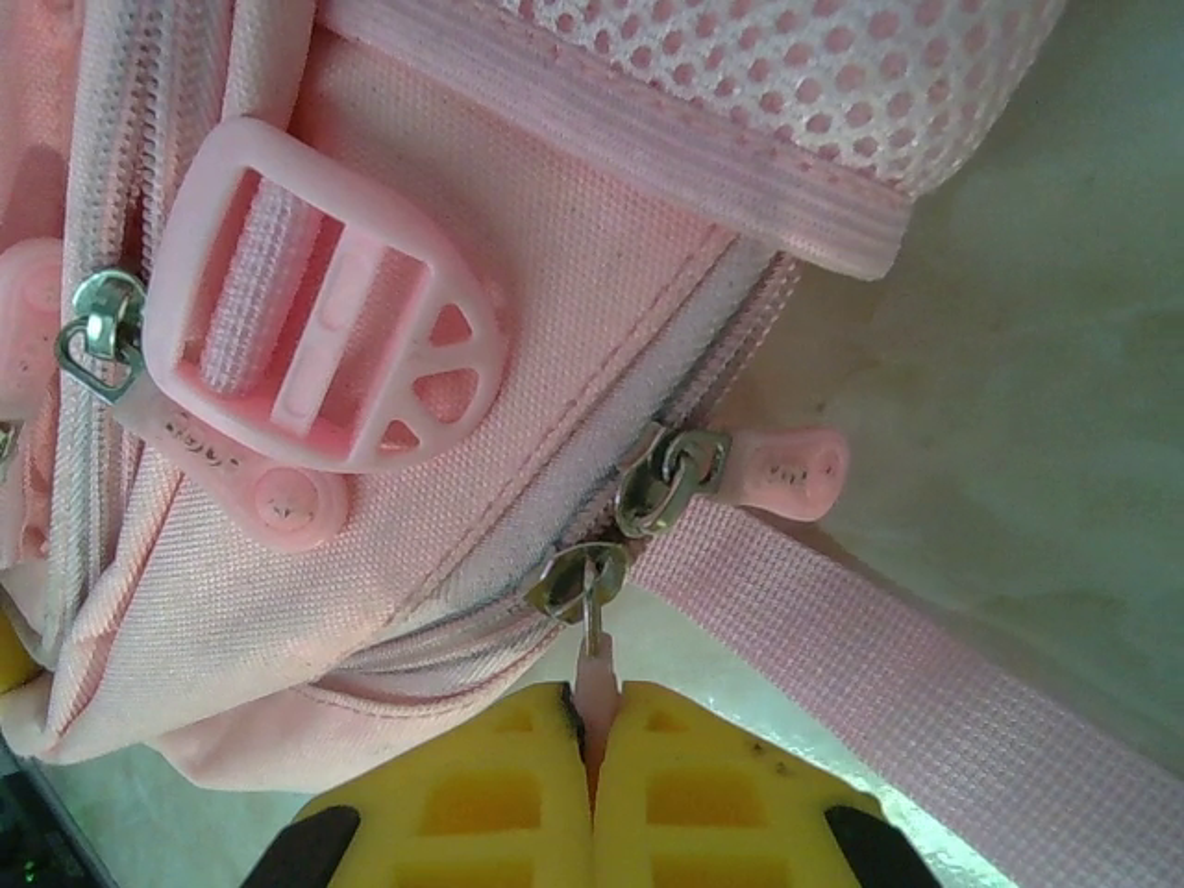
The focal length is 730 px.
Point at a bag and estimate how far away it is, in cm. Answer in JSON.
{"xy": [400, 269], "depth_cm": 7.4}
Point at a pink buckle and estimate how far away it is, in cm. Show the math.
Location: (330, 406)
Edge pixels: (164, 235), (486, 409)
Apparent span = √((486 - 164)² + (409 - 235)²) = 366 px
True span ≈ 3.9 cm
Depth = focal length · true span / apparent span = 730 · 3.9 / 366 = 7.8 cm
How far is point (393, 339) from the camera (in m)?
0.077
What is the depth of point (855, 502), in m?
0.122
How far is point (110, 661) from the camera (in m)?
0.118
